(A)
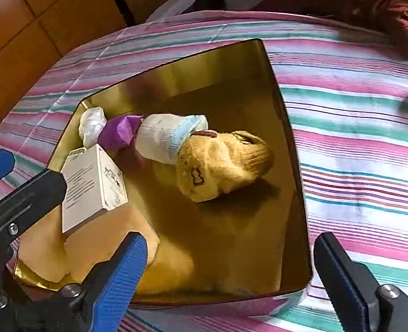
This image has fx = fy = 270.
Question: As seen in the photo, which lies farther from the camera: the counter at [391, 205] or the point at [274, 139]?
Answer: point at [274, 139]

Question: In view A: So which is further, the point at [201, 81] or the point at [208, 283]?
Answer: point at [201, 81]

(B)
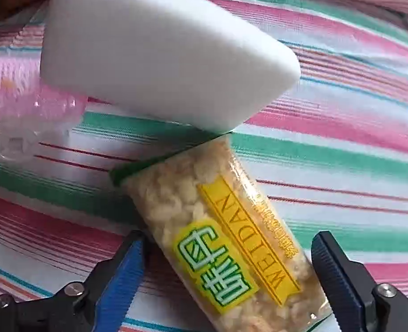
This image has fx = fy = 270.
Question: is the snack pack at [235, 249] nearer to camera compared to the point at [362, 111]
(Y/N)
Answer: Y

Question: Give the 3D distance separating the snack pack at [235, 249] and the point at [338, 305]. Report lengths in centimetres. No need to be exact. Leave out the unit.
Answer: 5

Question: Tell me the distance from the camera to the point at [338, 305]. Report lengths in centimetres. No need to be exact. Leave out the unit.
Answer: 8

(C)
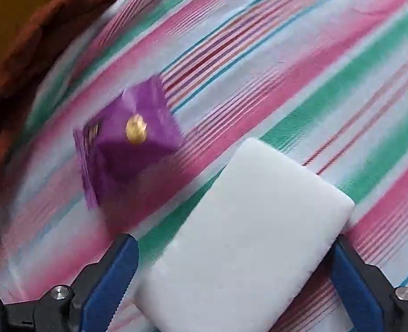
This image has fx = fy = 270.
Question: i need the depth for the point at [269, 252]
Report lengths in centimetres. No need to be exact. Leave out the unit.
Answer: 10

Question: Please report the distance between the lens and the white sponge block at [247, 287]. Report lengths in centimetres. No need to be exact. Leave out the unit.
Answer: 10

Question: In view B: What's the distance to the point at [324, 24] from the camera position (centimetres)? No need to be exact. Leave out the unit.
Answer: 18

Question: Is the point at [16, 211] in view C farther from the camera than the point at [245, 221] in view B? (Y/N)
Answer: Y

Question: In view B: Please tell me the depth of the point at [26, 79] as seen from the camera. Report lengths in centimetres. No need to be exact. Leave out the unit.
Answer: 10

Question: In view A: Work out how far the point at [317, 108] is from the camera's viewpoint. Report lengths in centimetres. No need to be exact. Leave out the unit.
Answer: 27

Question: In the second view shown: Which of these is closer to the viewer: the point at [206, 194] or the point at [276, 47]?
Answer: point at [276, 47]

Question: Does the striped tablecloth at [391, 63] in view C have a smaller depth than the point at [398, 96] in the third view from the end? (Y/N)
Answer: Y

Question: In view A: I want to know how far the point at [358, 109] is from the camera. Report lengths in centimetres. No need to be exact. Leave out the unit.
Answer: 25

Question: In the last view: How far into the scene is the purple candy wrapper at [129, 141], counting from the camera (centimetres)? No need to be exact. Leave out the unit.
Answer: 12

